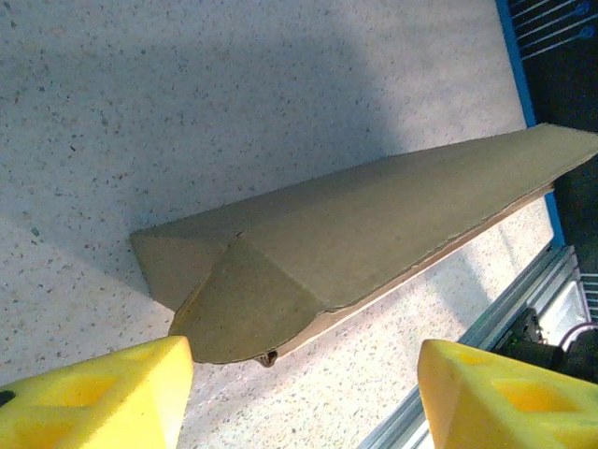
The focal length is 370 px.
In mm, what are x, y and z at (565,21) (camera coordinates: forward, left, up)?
(592, -438, 333)

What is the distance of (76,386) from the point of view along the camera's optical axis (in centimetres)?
7.1

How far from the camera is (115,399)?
6.2 centimetres

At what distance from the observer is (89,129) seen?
0.803 feet

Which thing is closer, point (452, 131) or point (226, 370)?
point (226, 370)

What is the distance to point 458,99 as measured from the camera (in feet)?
1.671

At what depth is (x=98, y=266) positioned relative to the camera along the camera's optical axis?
0.242 metres

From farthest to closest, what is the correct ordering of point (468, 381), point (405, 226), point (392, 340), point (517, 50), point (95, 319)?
point (517, 50), point (392, 340), point (95, 319), point (405, 226), point (468, 381)

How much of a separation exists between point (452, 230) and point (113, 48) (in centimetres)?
25.8

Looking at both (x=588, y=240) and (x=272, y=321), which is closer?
(x=272, y=321)

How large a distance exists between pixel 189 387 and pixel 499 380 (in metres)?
0.072

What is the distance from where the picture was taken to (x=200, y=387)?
0.275 metres

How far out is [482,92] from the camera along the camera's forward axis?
1.806ft

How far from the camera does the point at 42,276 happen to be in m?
0.224

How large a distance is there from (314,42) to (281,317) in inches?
13.01

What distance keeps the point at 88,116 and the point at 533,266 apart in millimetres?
675

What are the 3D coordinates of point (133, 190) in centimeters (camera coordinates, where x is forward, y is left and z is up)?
(25.8, 11.8, 2.4)

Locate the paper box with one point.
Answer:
(374, 224)
